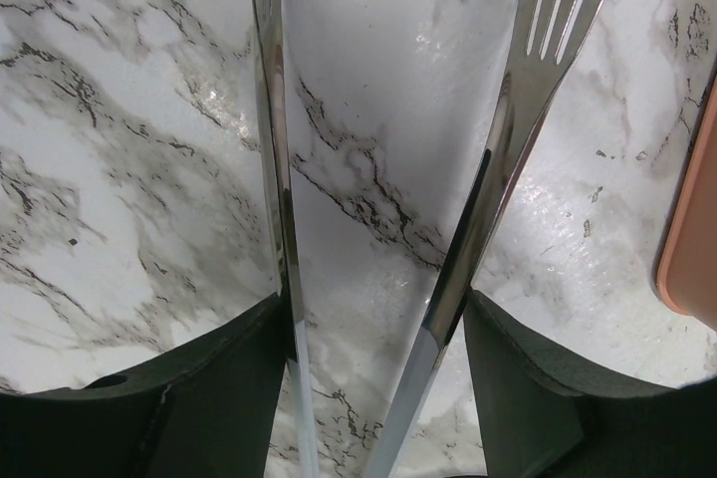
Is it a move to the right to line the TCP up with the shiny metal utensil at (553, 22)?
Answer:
Yes
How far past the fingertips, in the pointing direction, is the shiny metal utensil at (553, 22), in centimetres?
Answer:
About 4.1 cm
